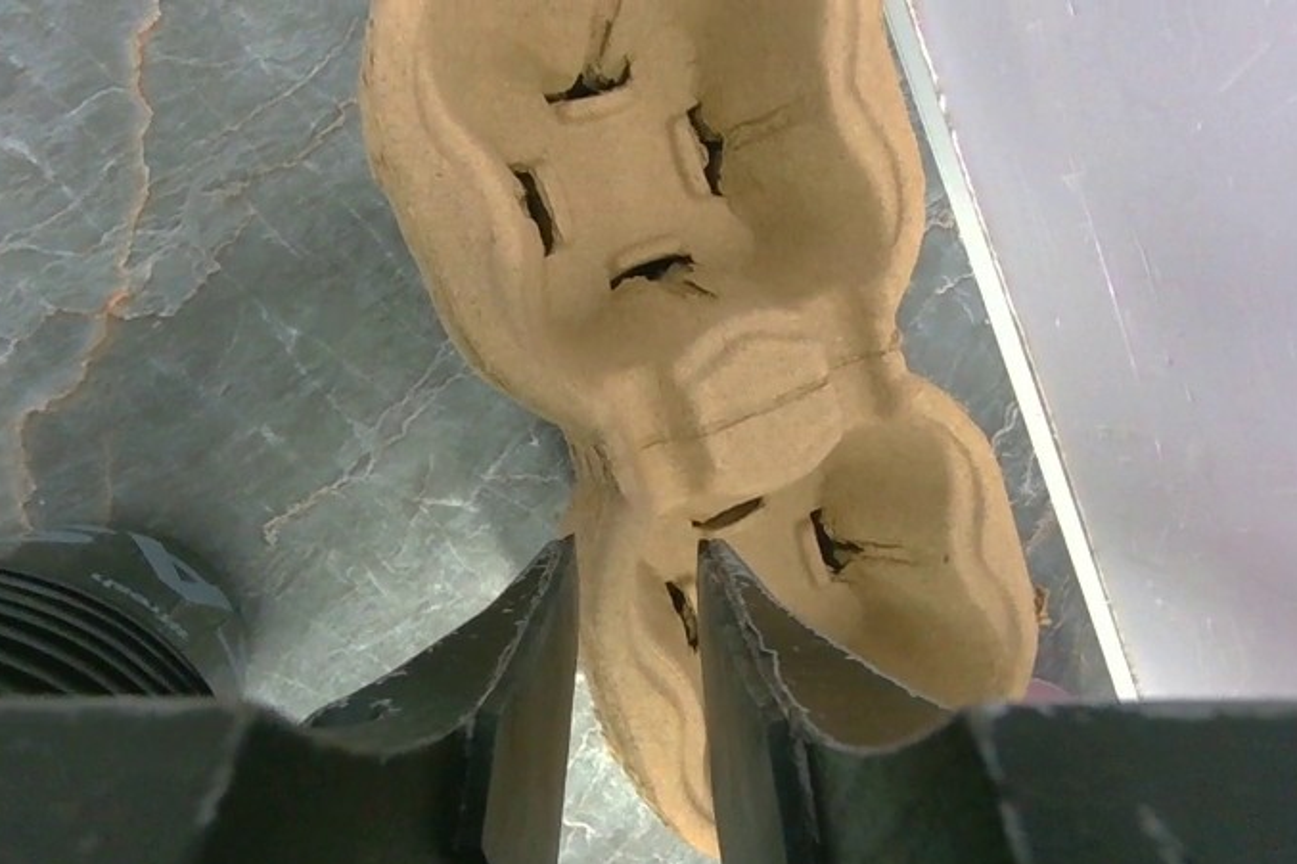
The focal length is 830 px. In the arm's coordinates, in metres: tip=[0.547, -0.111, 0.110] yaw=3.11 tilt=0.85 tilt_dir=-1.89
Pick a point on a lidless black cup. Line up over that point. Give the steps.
Lidless black cup: pixel (77, 612)
Going straight down, the gripper lands at: (605, 536)
Error right in the image ≈ -0.085 m
Error up in the image ≈ -0.002 m
Image right, in the arm's axes = (cos(yaw), sin(yaw)) = (cos(3.11), sin(3.11)) = (-1.000, 0.032)
Image up, in the arm's axes = (-sin(yaw), cos(yaw)) = (-0.032, -1.000)
Move = error right × image right + error up × image up = -0.085 × (-1.000, 0.032) + (-0.002) × (-0.032, -1.000) = (0.085, -0.001) m
Goal = tip + move = (0.547, -0.111) + (0.085, -0.001) = (0.632, -0.112) m
Length of the move = √(0.085² + (-0.001)²) = 0.085 m
Lined up to begin with (within 0.02 m)? 0.085 ≥ 0.02, so no
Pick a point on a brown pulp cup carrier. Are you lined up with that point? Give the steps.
Brown pulp cup carrier: pixel (646, 158)
Going straight down, the gripper lands at: (605, 536)
Error right in the image ≈ 0.019 m
Error up in the image ≈ 0.086 m
Image right, in the arm's axes = (cos(yaw), sin(yaw)) = (cos(3.11), sin(3.11)) = (-1.000, 0.032)
Image up, in the arm's axes = (-sin(yaw), cos(yaw)) = (-0.032, -1.000)
Move = error right × image right + error up × image up = 0.019 × (-1.000, 0.032) + 0.086 × (-0.032, -1.000) = (-0.022, -0.085) m
Goal = tip + move = (0.547, -0.111) + (-0.022, -0.085) = (0.525, -0.196) m
Length of the move = √((-0.022)² + (-0.085)²) = 0.088 m
Lined up (within 0.02 m)? 0.088 ≥ 0.02, so no
